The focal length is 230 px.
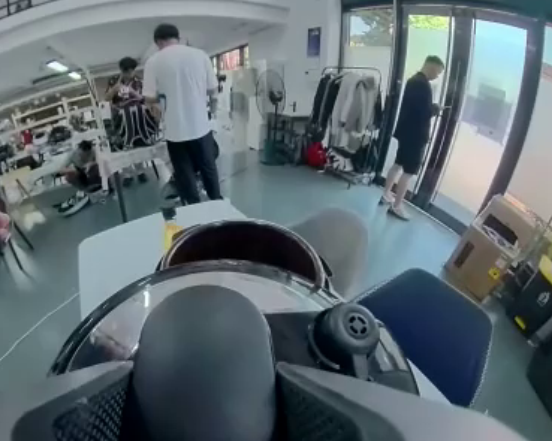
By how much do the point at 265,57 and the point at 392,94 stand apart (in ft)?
11.027

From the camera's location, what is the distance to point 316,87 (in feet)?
14.139

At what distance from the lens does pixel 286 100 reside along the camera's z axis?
4.913 metres

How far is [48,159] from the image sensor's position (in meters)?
3.107

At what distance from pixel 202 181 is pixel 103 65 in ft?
20.354

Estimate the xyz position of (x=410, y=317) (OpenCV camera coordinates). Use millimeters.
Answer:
(437, 283, 664)

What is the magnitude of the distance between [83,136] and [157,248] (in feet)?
14.783

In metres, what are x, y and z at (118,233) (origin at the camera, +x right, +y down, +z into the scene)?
(-0.639, 0.041, 0.778)

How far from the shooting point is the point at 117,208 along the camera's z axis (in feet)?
8.487

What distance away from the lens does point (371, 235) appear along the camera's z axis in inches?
108.04

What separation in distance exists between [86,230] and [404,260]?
3.708 meters

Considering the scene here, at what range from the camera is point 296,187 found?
12.002 ft

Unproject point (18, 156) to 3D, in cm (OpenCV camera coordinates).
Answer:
(-480.2, -154.9, 255.2)

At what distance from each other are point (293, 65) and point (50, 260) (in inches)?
217.98

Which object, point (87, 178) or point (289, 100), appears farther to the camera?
point (289, 100)

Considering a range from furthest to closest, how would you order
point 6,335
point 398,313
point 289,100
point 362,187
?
point 289,100
point 362,187
point 6,335
point 398,313

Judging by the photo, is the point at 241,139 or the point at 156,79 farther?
the point at 241,139

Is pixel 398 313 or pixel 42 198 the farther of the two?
pixel 42 198

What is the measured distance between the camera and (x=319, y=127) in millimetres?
4149

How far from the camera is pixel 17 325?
3.077ft

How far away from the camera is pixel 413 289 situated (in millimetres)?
712

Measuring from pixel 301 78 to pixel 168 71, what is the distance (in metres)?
3.686

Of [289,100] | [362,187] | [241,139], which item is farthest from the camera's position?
[241,139]
